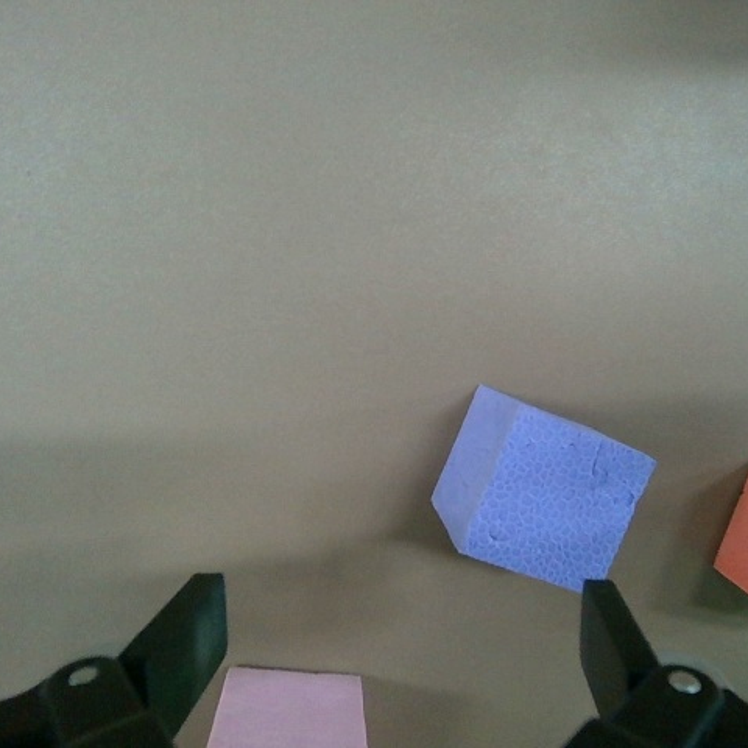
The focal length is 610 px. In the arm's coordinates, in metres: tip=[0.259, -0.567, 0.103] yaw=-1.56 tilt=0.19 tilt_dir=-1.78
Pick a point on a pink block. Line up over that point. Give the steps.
Pink block: pixel (289, 709)
Going straight down, the gripper lands at: (375, 489)
Offset right in the picture: about -0.041 m
Offset up in the picture: about -0.086 m
Picture right, in the arm's axes = (cos(yaw), sin(yaw)) = (cos(-1.56), sin(-1.56)) = (0.011, -1.000)
Picture up, in the arm's axes = (-sin(yaw), cos(yaw)) = (1.000, 0.011)
Move = offset right * picture right + offset up * picture up = -0.041 * (0.011, -1.000) + (-0.086) * (1.000, 0.011) = (-0.086, 0.040) m
New position = tip + move = (0.259, -0.567) + (-0.086, 0.040) = (0.173, -0.527) m
Distance to move = sqrt((-0.086)^2 + 0.040^2) = 0.095 m
Lined up already (within 0.02 m)? 0.095 >= 0.02, so no
